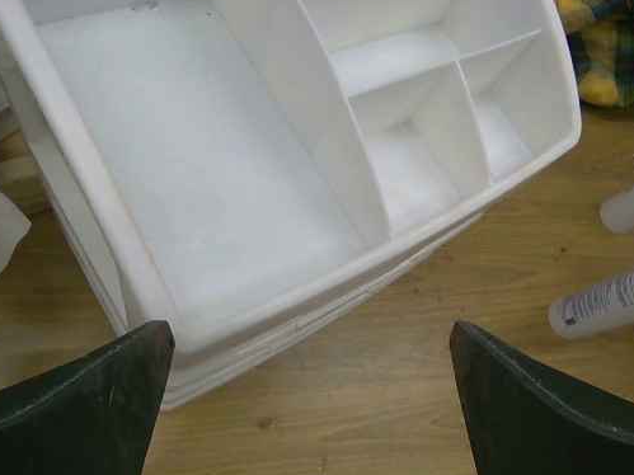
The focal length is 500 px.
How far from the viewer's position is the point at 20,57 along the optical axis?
0.158 metres

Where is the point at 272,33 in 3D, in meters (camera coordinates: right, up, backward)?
(-0.019, 0.087, -0.219)

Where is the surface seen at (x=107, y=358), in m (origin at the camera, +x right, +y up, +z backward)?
(-0.047, -0.027, -0.110)

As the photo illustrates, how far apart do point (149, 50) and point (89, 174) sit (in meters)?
0.102

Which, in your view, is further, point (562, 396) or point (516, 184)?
point (516, 184)

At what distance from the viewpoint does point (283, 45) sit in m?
0.217

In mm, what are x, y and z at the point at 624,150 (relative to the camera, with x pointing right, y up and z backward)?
(393, 111, -628)

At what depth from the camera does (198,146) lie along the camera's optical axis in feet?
0.717

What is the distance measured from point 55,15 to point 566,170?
54.2 centimetres

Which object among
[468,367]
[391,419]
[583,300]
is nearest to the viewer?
[468,367]

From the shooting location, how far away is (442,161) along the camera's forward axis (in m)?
0.256

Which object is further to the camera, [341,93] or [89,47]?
[89,47]

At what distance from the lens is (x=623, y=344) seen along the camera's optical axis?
50.5 centimetres

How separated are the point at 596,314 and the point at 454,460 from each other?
7.27 inches

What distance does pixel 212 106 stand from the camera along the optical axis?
22.8 centimetres

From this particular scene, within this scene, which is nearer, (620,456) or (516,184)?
(620,456)

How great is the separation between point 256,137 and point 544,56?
15.8 cm

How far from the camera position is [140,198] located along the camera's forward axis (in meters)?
0.202

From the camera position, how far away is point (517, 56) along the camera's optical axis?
27.0cm

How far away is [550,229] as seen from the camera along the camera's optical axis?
53.7cm

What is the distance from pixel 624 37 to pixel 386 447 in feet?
1.889

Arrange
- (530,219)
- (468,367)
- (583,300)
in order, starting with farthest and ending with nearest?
(530,219), (583,300), (468,367)

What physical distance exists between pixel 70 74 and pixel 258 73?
0.264ft
